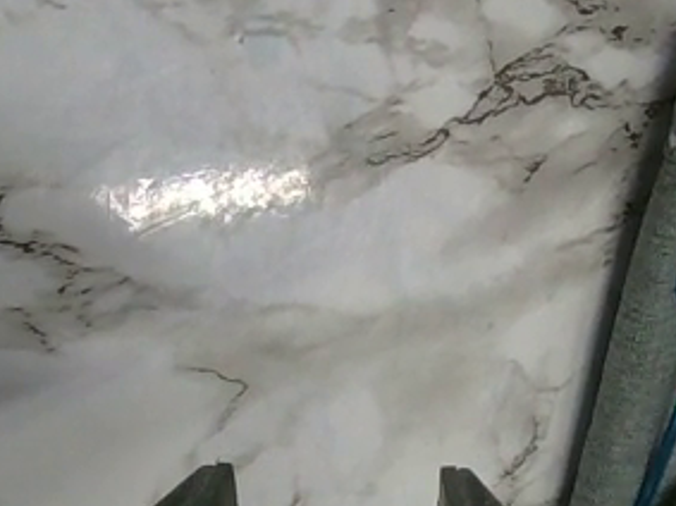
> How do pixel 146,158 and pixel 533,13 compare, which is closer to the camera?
Pixel 146,158 is nearer.
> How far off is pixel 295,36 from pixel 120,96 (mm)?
Roughly 34 mm.
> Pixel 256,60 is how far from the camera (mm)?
Maybe 167 mm.
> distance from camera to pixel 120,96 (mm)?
Estimated at 155 mm.
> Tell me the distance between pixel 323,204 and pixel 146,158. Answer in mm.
Roughly 38 mm.
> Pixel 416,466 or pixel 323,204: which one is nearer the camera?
I'd say pixel 323,204.
